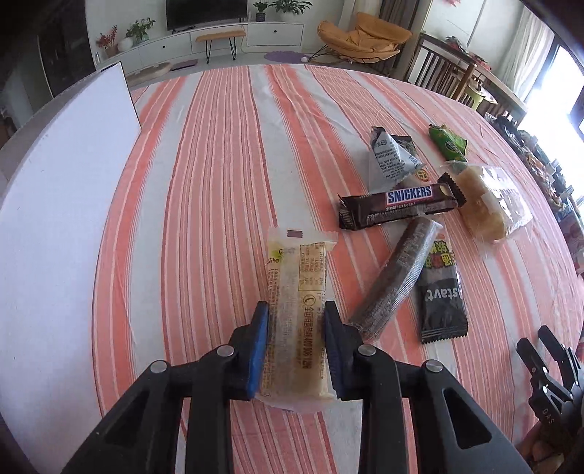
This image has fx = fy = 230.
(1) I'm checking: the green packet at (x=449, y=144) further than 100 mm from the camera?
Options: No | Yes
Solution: Yes
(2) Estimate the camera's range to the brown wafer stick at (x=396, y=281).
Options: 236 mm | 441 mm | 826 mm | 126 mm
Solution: 126 mm
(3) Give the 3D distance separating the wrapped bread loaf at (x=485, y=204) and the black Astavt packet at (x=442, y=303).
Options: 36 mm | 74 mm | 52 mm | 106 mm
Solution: 106 mm
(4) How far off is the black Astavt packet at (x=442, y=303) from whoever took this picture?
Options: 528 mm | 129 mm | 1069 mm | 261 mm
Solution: 129 mm
